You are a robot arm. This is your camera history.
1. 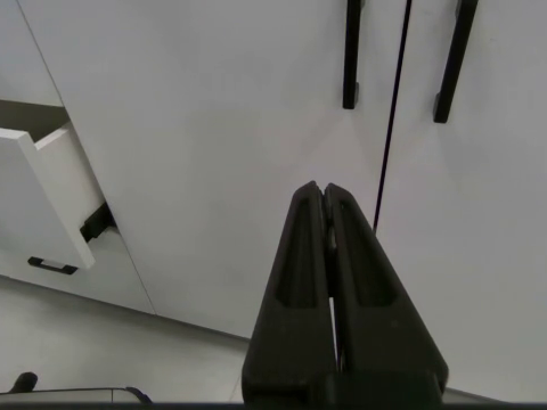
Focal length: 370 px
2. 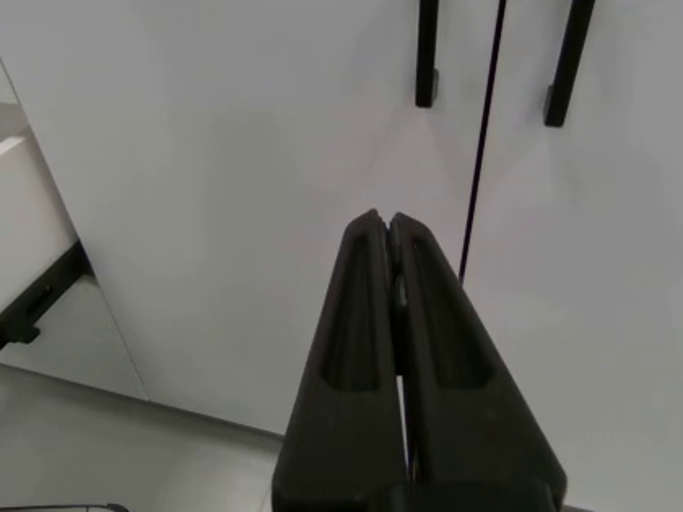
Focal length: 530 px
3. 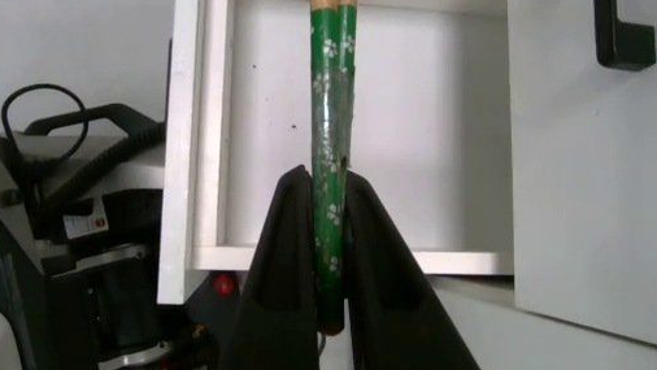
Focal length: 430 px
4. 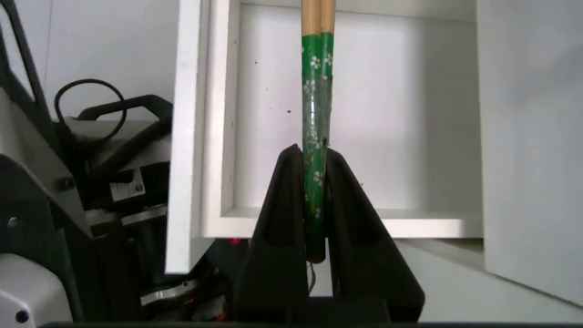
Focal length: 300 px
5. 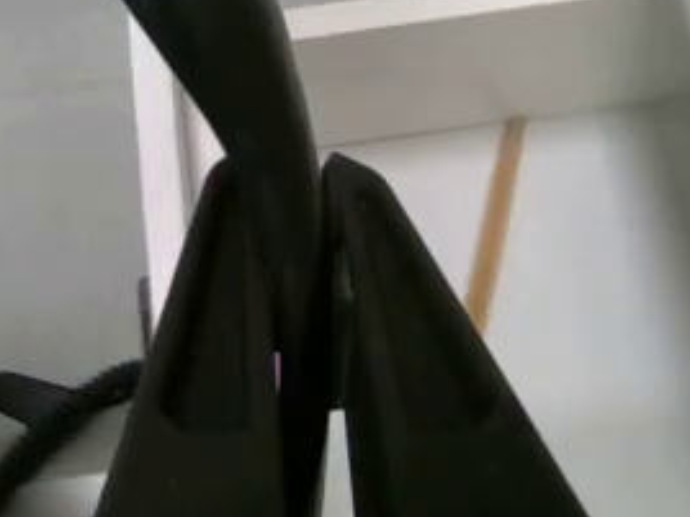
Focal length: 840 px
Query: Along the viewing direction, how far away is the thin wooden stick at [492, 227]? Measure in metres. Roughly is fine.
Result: 0.52
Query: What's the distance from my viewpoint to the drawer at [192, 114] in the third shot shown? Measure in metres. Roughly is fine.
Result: 0.29
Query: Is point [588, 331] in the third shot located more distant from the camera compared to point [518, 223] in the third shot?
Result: No.
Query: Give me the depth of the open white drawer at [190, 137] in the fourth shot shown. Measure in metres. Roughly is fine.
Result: 0.23
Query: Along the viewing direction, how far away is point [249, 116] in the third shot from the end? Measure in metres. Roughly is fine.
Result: 0.48
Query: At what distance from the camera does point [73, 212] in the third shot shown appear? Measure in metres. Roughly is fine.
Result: 0.58
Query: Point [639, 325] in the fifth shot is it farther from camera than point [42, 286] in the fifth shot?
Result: No.
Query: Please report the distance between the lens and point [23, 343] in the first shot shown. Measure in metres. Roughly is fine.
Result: 0.80
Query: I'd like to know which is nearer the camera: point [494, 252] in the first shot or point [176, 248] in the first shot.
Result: point [494, 252] in the first shot
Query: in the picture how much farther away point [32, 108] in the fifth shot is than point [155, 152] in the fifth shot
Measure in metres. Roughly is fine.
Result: 0.60
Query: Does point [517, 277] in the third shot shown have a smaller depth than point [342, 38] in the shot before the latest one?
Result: Yes.
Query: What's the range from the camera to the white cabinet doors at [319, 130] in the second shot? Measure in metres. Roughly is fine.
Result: 0.40
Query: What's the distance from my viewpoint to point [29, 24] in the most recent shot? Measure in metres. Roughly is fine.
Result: 0.98
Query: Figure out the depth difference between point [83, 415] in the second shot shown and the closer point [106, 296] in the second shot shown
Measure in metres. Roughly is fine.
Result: 0.18
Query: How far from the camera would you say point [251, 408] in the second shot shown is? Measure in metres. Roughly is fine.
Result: 0.69
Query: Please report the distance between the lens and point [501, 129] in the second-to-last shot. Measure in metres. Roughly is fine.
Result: 0.23
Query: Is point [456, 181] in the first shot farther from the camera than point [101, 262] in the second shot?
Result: No.
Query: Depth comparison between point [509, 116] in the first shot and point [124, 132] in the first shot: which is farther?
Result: point [124, 132] in the first shot
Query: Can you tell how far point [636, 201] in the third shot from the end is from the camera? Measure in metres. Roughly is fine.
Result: 0.23
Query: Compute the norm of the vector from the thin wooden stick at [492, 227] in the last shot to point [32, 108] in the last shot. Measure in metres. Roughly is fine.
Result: 0.65
